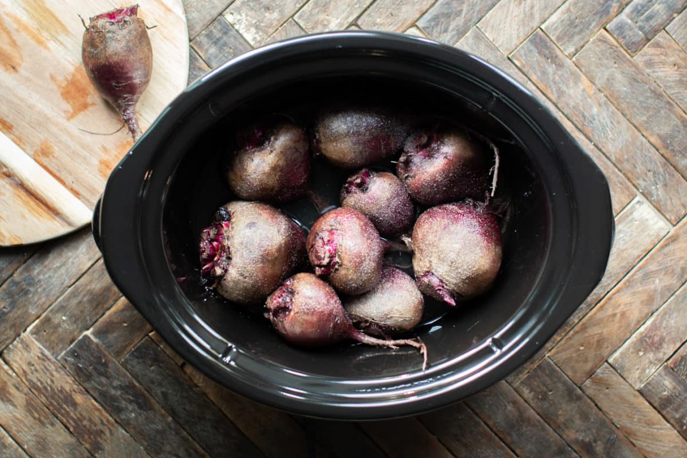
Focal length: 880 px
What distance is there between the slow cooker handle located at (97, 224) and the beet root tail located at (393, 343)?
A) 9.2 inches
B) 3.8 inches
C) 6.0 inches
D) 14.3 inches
A
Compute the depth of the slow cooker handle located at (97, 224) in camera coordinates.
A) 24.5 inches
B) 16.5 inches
A
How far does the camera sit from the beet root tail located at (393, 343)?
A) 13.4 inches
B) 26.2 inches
B
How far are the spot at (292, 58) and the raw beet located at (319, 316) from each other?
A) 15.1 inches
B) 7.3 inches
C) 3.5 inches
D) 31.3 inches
B
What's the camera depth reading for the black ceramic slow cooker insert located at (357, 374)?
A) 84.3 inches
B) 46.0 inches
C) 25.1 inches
C
